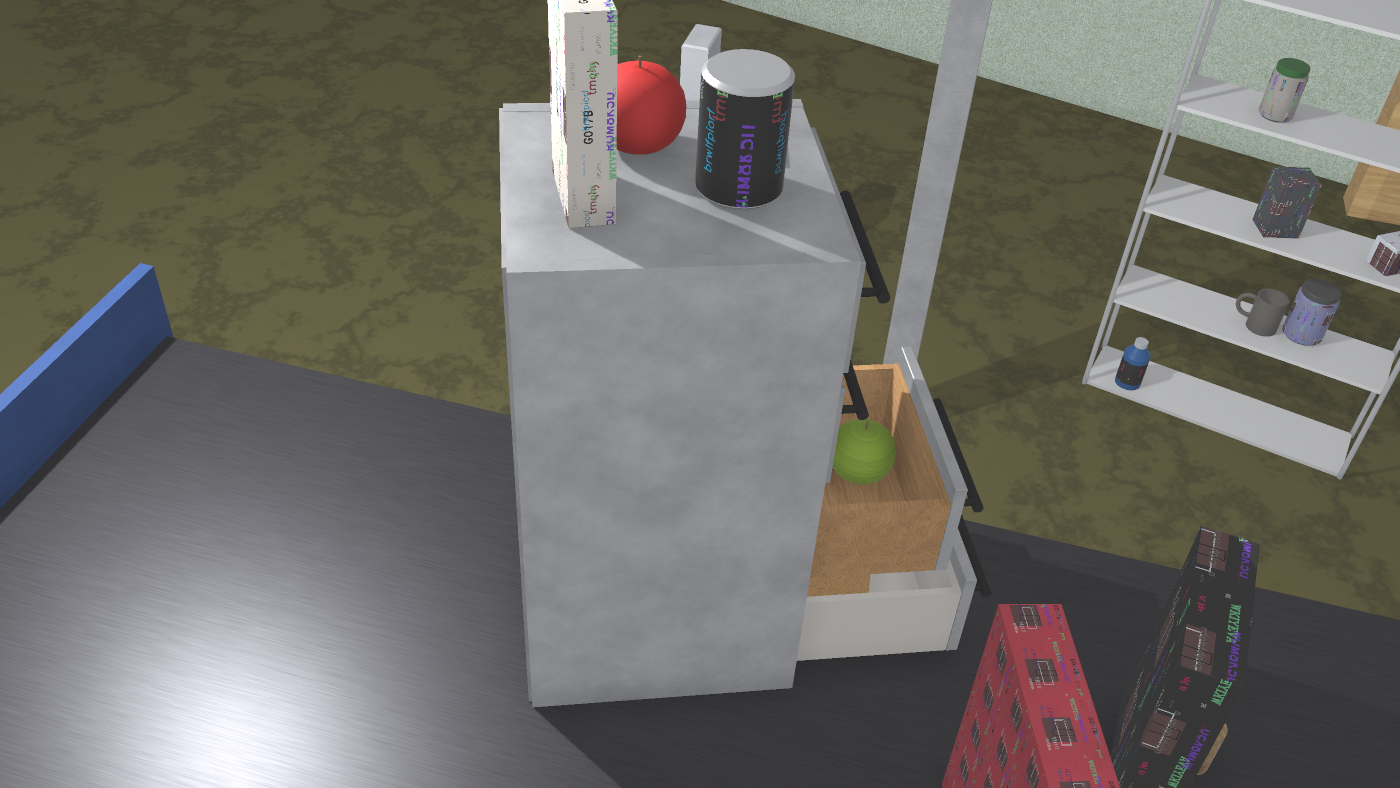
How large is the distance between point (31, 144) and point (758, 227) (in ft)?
11.02

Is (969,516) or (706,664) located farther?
(969,516)

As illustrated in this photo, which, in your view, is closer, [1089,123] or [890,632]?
[890,632]

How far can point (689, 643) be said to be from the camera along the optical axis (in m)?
1.31

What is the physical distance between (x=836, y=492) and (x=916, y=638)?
0.590 feet

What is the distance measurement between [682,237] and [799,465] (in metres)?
0.25

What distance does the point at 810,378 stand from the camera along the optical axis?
1.09 m

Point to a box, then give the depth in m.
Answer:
(584,108), 0.960 m

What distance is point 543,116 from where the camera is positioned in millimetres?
1159

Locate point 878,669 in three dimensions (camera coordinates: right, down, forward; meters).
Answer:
(0.195, 0.300, 1.404)

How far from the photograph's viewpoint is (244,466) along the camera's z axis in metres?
1.59

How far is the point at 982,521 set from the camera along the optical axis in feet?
9.06

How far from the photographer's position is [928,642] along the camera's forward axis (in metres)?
1.40

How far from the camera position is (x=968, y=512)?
2779mm

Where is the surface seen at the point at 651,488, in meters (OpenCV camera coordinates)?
(-0.043, 0.085, 1.151)

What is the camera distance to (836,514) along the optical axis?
124.1 centimetres

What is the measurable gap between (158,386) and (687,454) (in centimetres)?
89.9

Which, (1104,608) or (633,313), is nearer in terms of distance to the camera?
(633,313)
